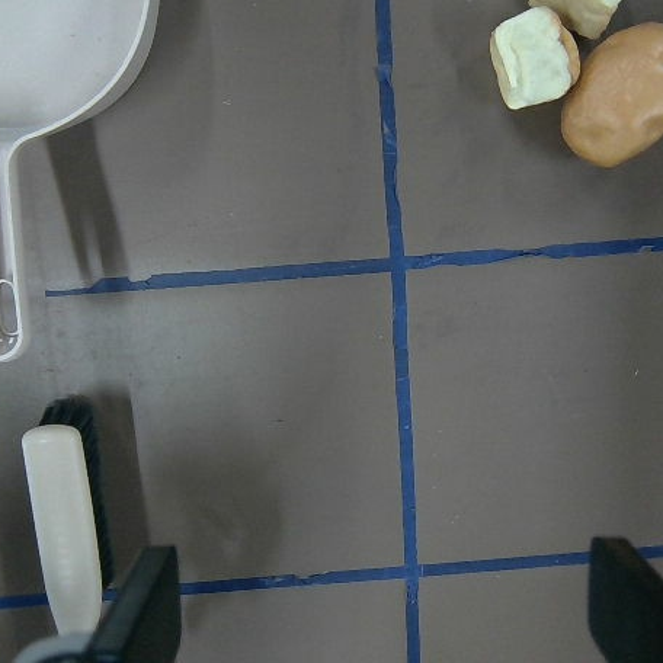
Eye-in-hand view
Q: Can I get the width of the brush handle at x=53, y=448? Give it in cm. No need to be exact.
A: 4
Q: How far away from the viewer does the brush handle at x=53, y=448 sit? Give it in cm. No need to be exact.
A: 44
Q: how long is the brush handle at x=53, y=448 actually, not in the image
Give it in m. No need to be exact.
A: 0.15
